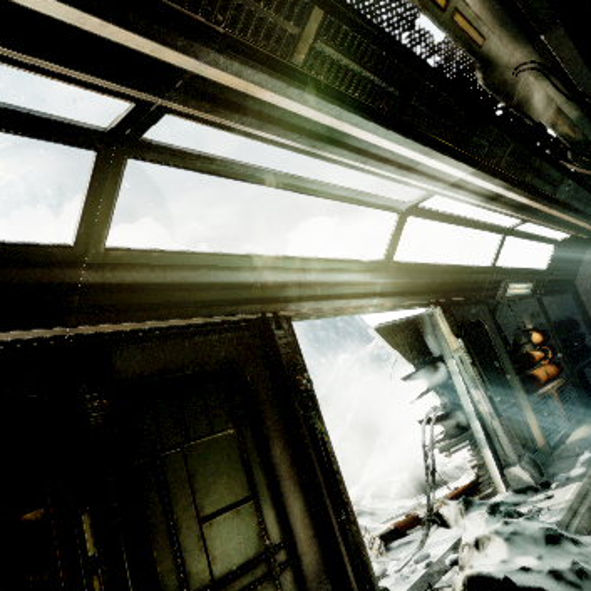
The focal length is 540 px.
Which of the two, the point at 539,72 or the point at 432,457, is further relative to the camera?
the point at 432,457

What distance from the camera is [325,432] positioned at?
15.2ft

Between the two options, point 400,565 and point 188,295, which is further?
point 400,565

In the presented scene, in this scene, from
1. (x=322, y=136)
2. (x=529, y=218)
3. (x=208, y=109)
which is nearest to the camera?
(x=208, y=109)

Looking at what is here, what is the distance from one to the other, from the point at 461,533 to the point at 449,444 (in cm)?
122

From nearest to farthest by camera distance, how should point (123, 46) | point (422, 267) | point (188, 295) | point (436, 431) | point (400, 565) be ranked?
point (123, 46) < point (188, 295) < point (400, 565) < point (422, 267) < point (436, 431)

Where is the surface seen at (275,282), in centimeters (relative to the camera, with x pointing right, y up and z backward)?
(-15, 14, -477)

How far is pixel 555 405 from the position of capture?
989 centimetres

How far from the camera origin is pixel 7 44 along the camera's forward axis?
89.6 inches

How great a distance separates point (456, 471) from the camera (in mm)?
12217

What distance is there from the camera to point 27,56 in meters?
2.37

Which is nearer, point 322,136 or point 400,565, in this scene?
point 322,136

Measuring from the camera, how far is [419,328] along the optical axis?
8.13m

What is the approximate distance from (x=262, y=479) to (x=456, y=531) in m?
3.56

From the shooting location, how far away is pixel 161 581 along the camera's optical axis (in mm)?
3461

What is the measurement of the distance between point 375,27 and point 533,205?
17.4ft

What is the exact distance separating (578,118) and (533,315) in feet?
17.5

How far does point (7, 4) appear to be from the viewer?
209 cm

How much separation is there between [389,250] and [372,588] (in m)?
3.26

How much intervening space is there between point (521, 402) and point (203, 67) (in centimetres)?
752

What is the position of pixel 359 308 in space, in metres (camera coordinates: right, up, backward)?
(0.75, -0.13, -6.05)

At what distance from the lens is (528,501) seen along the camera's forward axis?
6718mm

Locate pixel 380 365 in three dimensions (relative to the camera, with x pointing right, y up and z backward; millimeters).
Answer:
(4028, -3119, -24723)
